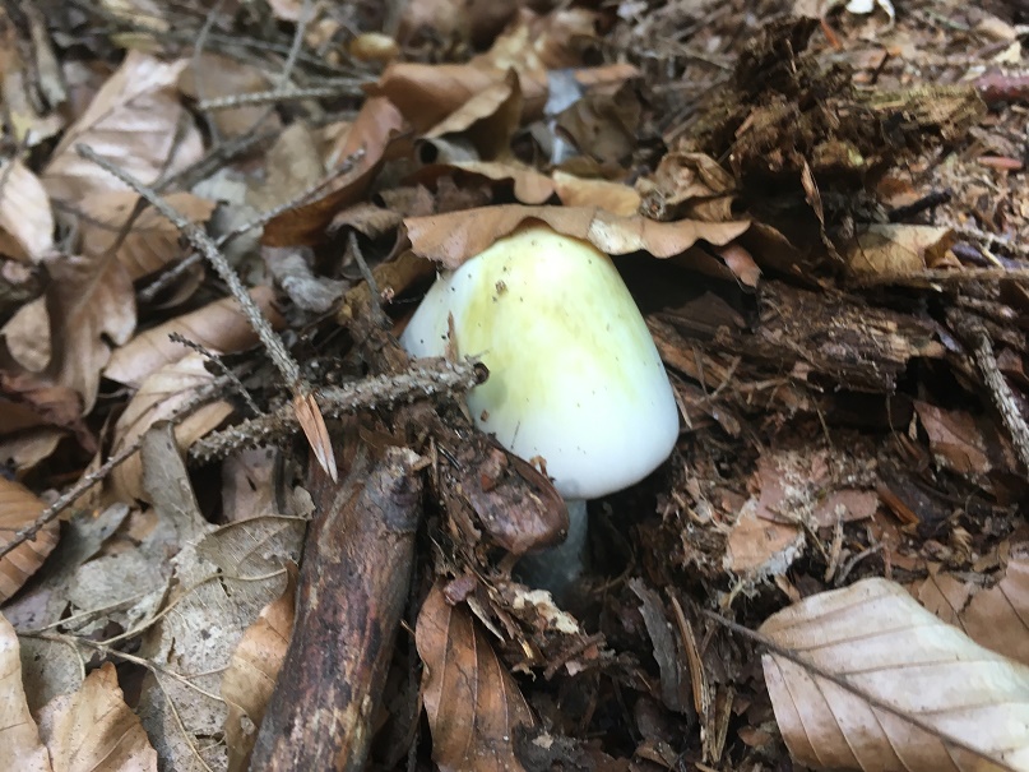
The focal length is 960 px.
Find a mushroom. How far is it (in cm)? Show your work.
Position in the image: (556, 371)
Endpoints: (500, 239), (582, 568)
Size in pixels = √((582 - 500)² + (568 - 239)²) = 339 px
Physical size ≈ 6.0 cm
Distance from the camera = focal length · physical size / size in pixels = 960 · 6.0 / 339 = 17.0 cm
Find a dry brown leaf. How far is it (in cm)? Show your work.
Position in the image: (562, 220)
Endpoints: (407, 230), (746, 227)
Size in pixels = √((746 - 407)² + (230 - 227)²) = 339 px
Physical size ≈ 6.4 cm
Distance from the camera = focal length · physical size / size in pixels = 960 · 6.4 / 339 = 18.1 cm
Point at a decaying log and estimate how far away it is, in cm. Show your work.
Position in the image: (344, 616)
Endpoints: (304, 770), (390, 448)
Size in pixels = √((390 - 304)² + (770 - 448)²) = 333 px
Physical size ≈ 5.2 cm
Distance from the camera = focal length · physical size / size in pixels = 960 · 5.2 / 333 = 15.0 cm
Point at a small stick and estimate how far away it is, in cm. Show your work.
Position in the image: (346, 402)
Endpoints: (190, 451), (481, 366)
Size in pixels = √((481 - 190)² + (451 - 366)²) = 303 px
Physical size ≈ 5.1 cm
Distance from the camera = focal length · physical size / size in pixels = 960 · 5.1 / 303 = 16.2 cm
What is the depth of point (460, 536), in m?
0.159
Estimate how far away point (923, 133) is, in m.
0.179
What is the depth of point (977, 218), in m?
0.193
